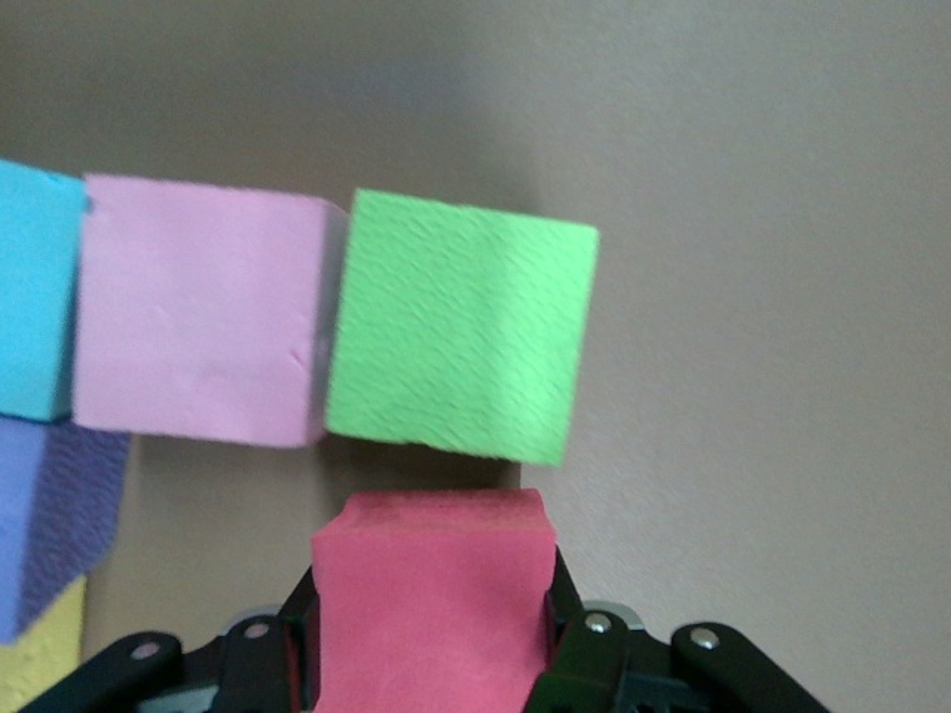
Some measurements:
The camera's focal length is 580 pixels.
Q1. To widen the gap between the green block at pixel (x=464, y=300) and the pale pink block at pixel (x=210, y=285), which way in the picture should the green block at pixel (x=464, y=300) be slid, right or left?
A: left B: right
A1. B

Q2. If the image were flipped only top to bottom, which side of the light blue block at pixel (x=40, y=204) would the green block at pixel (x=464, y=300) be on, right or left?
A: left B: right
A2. B

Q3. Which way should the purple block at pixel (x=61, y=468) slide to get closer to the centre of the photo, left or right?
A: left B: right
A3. B

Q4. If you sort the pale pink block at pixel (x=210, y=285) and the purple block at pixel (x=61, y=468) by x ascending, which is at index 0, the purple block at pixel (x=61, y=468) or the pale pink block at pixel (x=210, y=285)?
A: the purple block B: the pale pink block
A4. A

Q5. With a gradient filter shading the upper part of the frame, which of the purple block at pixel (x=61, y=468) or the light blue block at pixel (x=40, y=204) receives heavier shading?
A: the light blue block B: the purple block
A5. A

